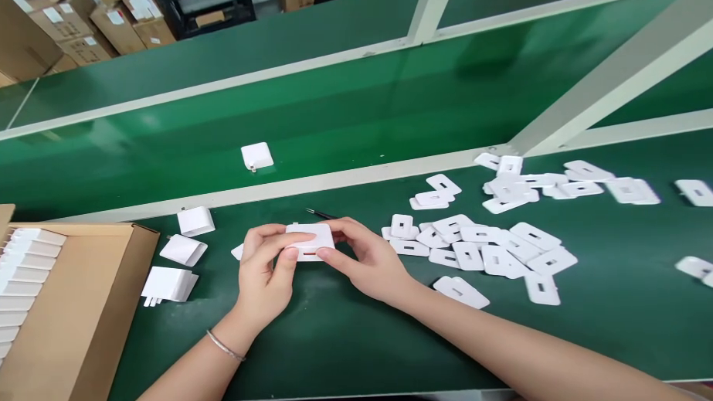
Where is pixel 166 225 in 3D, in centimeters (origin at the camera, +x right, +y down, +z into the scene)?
(-32.0, 5.2, 34.6)

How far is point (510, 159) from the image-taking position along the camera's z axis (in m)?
0.48

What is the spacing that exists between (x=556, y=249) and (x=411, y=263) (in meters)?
0.17

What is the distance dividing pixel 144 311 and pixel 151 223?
19.2 centimetres

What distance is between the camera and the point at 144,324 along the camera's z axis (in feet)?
0.82

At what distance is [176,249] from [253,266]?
0.18 meters

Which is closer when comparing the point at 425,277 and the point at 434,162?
the point at 425,277

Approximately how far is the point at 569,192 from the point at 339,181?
30.1 cm

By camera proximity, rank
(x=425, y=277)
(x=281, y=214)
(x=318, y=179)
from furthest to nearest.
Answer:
(x=318, y=179), (x=281, y=214), (x=425, y=277)

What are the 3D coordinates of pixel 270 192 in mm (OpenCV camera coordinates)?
(-145, -21, 412)

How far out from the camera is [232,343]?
21.2cm

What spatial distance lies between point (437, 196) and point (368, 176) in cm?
10.7

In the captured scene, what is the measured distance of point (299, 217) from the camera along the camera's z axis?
1.258ft

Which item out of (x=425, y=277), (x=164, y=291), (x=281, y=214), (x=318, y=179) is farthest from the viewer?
(x=318, y=179)

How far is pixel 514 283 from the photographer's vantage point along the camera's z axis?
36.7 cm

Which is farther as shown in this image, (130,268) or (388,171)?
(388,171)

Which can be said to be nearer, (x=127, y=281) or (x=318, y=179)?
(x=127, y=281)

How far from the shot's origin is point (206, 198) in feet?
1.28

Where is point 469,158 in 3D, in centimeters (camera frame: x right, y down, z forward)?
(16.1, -8.2, 48.1)

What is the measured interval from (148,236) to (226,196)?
0.16m

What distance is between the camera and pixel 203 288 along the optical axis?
11.88 inches

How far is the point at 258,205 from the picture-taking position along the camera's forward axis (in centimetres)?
40.0

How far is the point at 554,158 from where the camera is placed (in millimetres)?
489
